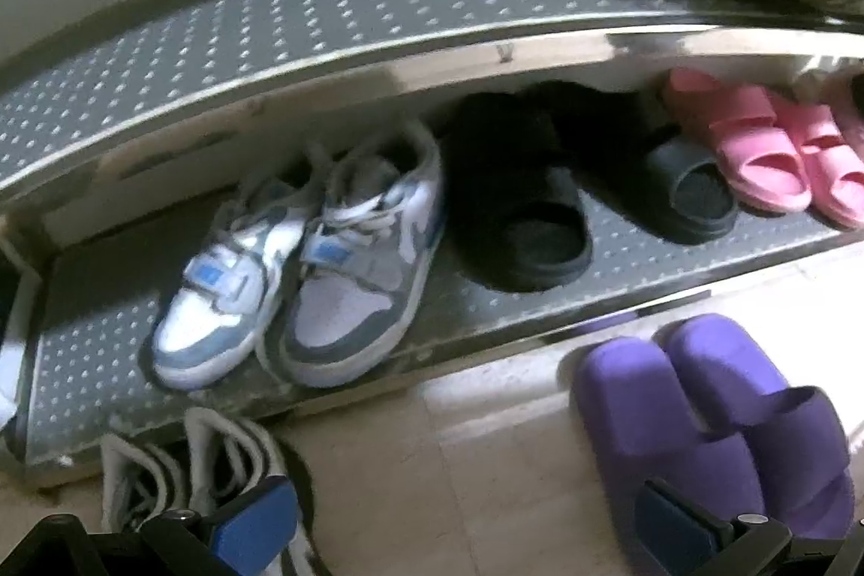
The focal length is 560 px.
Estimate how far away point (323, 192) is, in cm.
44.4
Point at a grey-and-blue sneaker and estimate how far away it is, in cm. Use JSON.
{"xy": [372, 241], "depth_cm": 42.2}
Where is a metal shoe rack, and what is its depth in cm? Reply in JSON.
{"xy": [93, 159], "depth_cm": 21.1}
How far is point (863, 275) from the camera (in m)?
0.551
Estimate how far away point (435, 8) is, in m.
0.265
